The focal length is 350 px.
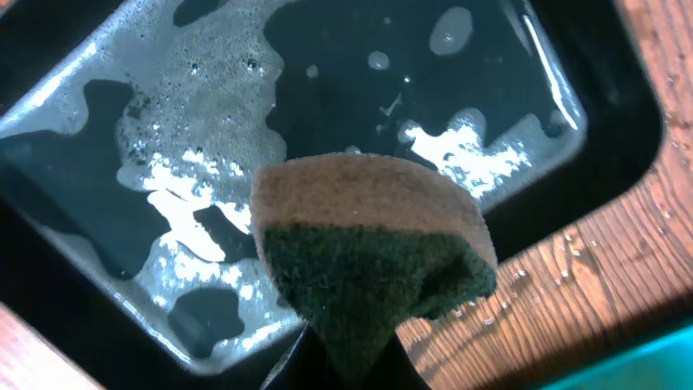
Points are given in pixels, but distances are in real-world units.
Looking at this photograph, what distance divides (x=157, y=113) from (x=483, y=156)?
15.6 centimetres

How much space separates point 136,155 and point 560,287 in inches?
9.35

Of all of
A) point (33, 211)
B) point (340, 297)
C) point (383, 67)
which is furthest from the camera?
point (33, 211)

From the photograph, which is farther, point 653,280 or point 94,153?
point 653,280

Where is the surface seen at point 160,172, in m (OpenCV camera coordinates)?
(-0.093, -0.012, 0.174)

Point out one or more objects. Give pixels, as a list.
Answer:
- sponge (368, 249)

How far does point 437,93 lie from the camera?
16.1 cm

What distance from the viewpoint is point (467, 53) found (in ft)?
0.51

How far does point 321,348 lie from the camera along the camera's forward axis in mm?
67

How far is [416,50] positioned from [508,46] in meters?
0.04

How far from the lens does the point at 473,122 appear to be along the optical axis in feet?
0.54

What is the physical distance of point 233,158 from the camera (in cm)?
17.2

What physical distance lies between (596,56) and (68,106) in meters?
0.23

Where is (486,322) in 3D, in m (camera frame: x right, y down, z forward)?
(0.082, 0.074, 0.206)

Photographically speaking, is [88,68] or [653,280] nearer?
[88,68]

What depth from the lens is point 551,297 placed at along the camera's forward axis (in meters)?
0.20

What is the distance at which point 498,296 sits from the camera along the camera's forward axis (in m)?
0.20

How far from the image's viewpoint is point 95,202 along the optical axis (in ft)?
0.58
